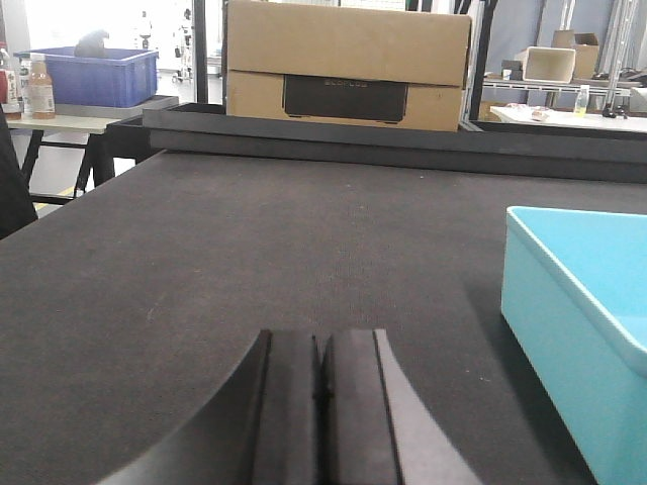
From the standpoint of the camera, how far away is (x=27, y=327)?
16.15 inches

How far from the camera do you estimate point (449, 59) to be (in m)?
0.958

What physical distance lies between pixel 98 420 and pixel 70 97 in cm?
145.5

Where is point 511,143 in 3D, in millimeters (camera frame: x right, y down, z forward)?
(384, -151, 970)

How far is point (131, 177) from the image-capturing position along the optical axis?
84.6 centimetres

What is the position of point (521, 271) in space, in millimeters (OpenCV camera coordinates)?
(173, 41, 416)

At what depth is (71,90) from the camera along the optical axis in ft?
5.020

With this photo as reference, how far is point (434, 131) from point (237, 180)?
39.8 centimetres

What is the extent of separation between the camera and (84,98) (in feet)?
5.047

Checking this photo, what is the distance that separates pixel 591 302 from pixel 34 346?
0.390 m

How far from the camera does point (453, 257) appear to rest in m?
0.593

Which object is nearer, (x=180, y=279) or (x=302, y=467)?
(x=302, y=467)

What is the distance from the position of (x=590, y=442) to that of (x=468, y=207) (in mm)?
514

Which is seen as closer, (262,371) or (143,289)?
(262,371)

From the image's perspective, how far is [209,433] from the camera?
0.256 ft

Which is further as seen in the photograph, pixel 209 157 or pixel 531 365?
pixel 209 157

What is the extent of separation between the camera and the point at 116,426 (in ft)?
1.019

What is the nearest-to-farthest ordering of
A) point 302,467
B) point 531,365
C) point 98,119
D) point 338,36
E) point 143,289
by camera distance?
point 302,467 < point 531,365 < point 143,289 < point 338,36 < point 98,119

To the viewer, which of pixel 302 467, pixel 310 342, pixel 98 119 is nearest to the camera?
pixel 302 467

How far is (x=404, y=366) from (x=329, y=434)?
1.066 ft

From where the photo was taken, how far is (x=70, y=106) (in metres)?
1.519

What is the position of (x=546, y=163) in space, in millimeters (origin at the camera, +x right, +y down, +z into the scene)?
(457, -115, 982)

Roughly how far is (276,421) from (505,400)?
32.3cm
